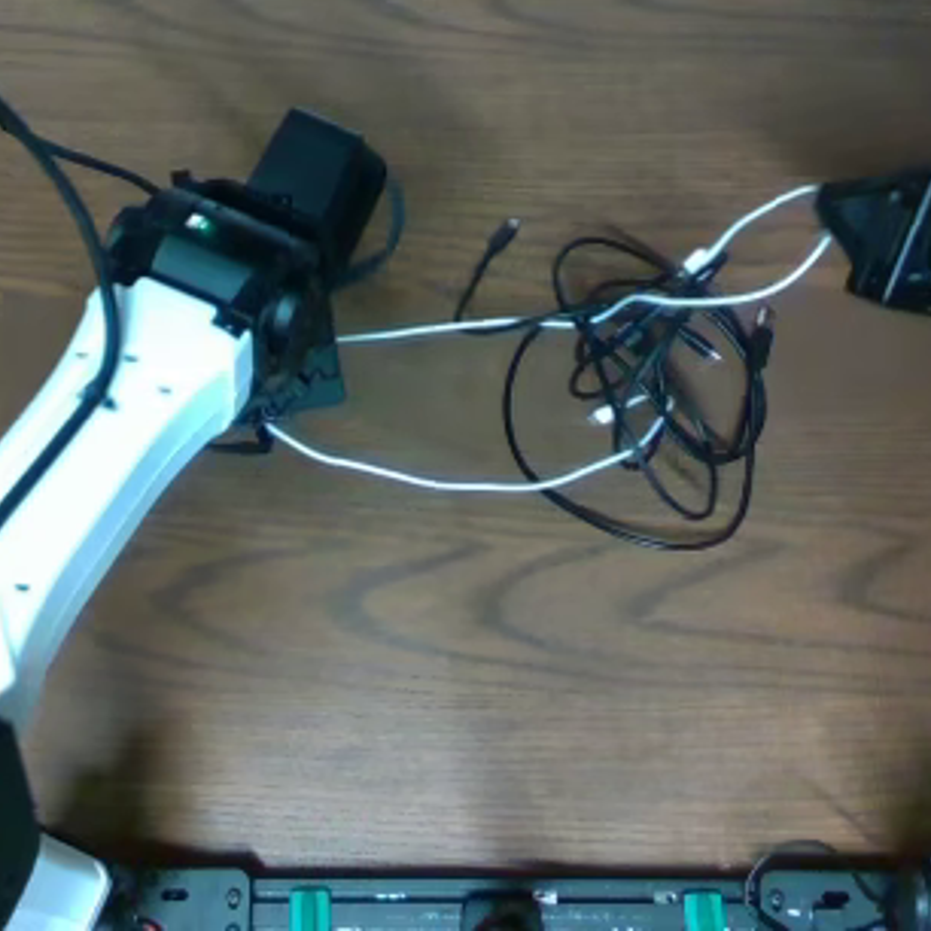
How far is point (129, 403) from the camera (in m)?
0.499
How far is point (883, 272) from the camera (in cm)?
62.2
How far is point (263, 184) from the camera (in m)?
0.617
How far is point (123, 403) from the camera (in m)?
0.498
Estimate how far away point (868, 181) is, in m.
0.687
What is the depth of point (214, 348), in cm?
51.8
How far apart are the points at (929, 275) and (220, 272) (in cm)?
32.4
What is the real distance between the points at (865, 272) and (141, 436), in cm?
34.4
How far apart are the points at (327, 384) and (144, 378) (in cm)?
23.1
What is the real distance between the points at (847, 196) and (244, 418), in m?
0.326
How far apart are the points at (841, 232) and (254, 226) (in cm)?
31.5
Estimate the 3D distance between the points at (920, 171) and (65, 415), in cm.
38.4
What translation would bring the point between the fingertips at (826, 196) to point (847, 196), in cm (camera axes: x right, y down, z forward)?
0.4, 0.3, -2.0
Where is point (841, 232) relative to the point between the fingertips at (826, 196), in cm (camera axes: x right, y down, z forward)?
0.1, 2.1, -2.1
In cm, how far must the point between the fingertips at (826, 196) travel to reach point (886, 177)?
4.9
